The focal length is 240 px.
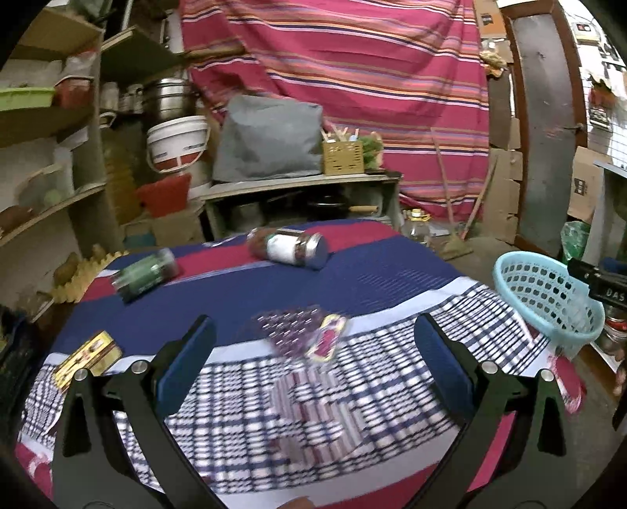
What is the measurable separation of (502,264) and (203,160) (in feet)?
3.717

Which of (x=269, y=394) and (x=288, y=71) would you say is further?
(x=288, y=71)

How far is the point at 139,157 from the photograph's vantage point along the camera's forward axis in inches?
34.52

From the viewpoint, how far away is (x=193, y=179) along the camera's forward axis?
94.0 centimetres

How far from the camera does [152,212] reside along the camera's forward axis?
0.753 m

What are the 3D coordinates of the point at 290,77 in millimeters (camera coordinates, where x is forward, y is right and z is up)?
(992, -113, 868)

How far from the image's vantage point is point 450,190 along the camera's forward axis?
1.369 metres

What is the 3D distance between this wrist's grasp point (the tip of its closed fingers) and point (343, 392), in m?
0.118

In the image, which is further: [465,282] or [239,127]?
[239,127]

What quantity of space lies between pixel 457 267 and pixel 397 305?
119.0cm

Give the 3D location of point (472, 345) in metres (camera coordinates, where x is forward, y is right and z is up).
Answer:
(0.207, 0.172, -0.104)

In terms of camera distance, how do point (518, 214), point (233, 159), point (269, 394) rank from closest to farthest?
1. point (269, 394)
2. point (233, 159)
3. point (518, 214)

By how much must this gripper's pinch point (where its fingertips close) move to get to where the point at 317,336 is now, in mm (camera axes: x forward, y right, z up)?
(123, 4, -60)

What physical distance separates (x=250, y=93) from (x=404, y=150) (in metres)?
0.901

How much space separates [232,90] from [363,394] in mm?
1312

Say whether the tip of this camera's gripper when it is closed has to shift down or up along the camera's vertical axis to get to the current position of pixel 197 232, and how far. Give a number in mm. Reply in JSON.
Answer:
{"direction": "up", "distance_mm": 92}

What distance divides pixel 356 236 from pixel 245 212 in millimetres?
607

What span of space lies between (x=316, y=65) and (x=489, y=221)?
5.228 feet

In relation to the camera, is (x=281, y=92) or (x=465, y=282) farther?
(x=281, y=92)

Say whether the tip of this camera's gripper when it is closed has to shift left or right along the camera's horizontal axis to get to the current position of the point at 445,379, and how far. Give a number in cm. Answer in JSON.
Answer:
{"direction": "right", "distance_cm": 5.0}

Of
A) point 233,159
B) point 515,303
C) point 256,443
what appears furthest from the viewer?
point 233,159

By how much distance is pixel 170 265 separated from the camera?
0.391 m

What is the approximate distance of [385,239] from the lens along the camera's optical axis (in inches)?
17.93

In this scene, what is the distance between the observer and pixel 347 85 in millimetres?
1032

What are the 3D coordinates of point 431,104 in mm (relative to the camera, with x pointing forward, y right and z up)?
(1147, 716, 883)

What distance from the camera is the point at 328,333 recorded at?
0.843 feet

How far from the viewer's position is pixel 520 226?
127.7 centimetres
